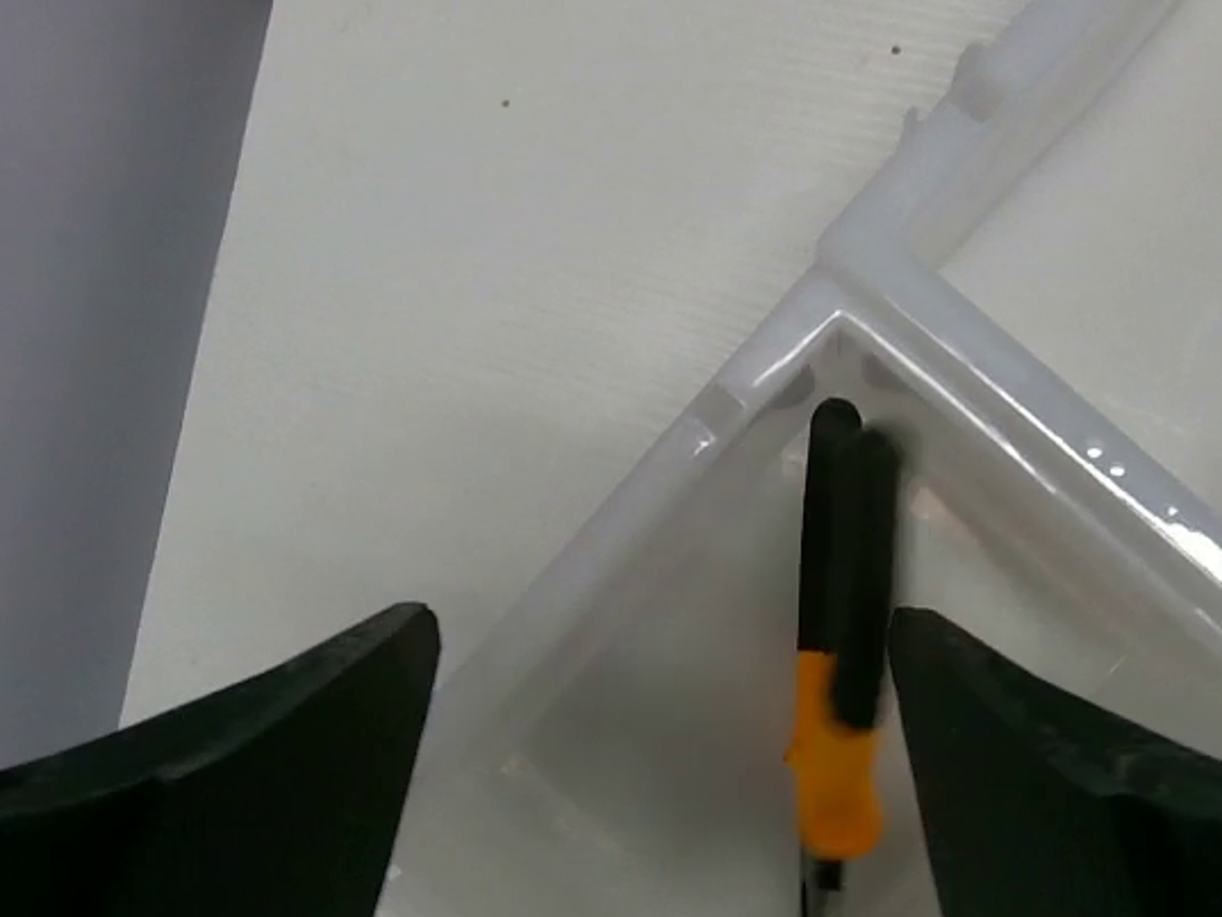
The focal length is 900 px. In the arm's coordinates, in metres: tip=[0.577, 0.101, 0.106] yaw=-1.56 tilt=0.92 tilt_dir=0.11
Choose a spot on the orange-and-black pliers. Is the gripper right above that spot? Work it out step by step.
Orange-and-black pliers: at (854, 463)
Spot straight below the gripper: (716, 602)
Gap right in the image ≈ 0.033 m
Gap up in the image ≈ 0.030 m
Image right, in the arm's axes = (cos(yaw), sin(yaw)) = (cos(-1.56), sin(-1.56)) = (0.011, -1.000)
Image up, in the arm's axes = (-sin(yaw), cos(yaw)) = (1.000, 0.011)
Move = gap right × image right + gap up × image up = 0.033 × (0.011, -1.000) + 0.030 × (1.000, 0.011) = (0.030, -0.033) m
New position = tip + move = (0.577, 0.101) + (0.030, -0.033) = (0.607, 0.068) m
Length of the move = √(0.030² + (-0.033)²) = 0.045 m
Lined up (within 0.02 m)? 0.045 ≥ 0.02, so no
